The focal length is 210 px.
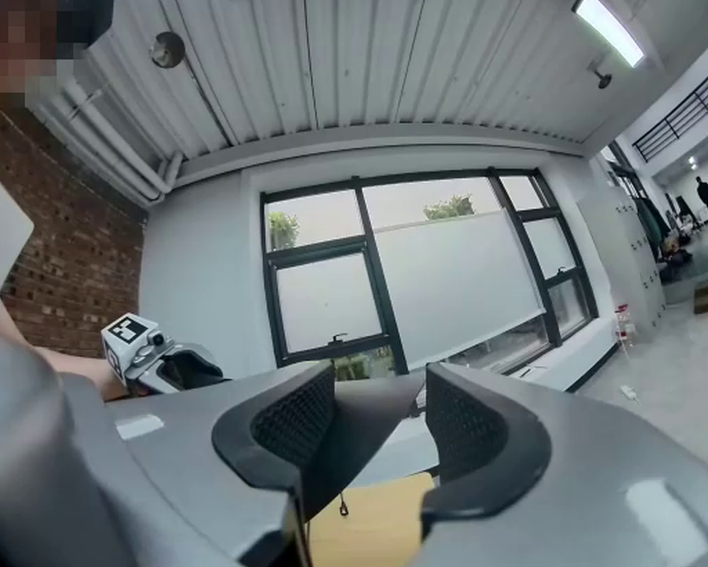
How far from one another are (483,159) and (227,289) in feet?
9.244

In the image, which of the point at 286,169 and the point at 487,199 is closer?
the point at 286,169

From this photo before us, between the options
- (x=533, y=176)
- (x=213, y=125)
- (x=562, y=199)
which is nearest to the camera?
(x=213, y=125)

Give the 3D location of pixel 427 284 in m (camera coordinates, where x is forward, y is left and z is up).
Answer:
(1.770, -0.647, -0.013)

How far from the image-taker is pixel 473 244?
1.867 metres

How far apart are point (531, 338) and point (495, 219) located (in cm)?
135.5

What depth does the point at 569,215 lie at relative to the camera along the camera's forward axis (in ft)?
5.913

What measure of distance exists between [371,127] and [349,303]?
5.186 ft

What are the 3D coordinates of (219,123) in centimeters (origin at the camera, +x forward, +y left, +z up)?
(130.4, 115.1, 127.2)

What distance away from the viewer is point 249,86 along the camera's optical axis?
1.063 m

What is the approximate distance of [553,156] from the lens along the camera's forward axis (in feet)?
5.993

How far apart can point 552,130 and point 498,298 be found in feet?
8.233

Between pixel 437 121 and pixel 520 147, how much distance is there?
1.240 metres

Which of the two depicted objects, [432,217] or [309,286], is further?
[432,217]

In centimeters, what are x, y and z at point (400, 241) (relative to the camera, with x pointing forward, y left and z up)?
(184.3, -41.9, 38.2)

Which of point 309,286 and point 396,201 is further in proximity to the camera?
point 396,201

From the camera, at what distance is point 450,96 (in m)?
1.334

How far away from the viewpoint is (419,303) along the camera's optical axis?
1.736 m

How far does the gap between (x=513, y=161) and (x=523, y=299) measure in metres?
1.718

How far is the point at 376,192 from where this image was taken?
6.448ft

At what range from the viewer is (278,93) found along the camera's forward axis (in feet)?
3.823

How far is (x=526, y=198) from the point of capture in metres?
2.063

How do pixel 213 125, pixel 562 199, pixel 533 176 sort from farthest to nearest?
pixel 533 176, pixel 562 199, pixel 213 125
